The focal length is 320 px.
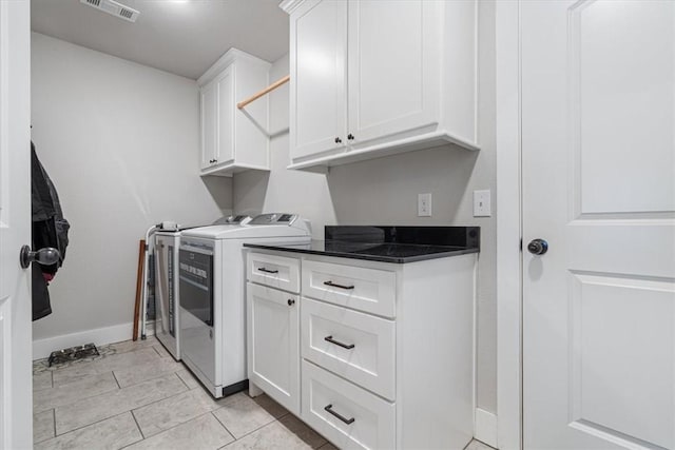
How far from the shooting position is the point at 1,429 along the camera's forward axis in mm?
712

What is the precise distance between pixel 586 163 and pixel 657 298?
1.68 feet

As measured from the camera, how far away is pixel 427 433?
47.4 inches

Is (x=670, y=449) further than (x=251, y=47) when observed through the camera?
No

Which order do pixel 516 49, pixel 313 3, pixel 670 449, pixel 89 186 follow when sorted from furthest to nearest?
pixel 89 186 → pixel 313 3 → pixel 516 49 → pixel 670 449

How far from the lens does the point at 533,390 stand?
1.35 meters

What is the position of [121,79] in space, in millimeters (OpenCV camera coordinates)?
(-1858, -1254, 2783)

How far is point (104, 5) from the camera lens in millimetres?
2066

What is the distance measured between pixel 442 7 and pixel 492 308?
1280mm

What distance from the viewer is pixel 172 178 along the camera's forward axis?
3.08 metres

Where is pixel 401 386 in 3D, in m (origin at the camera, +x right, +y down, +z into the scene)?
(0.22, 0.54, 1.09)

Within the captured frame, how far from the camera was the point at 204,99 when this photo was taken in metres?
3.12

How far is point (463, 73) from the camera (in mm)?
1408

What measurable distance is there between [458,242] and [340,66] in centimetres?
106

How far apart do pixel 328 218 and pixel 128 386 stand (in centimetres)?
165

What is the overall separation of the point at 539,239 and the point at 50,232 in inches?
78.4

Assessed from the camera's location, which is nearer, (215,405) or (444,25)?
(444,25)

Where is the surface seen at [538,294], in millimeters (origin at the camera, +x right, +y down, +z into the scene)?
(828, 287, 1331)

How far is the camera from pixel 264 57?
2768 mm

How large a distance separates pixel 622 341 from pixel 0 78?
197 centimetres

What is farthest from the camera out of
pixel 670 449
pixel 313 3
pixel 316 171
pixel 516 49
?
pixel 316 171

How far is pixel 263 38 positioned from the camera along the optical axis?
247cm

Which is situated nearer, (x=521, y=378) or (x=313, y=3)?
(x=521, y=378)
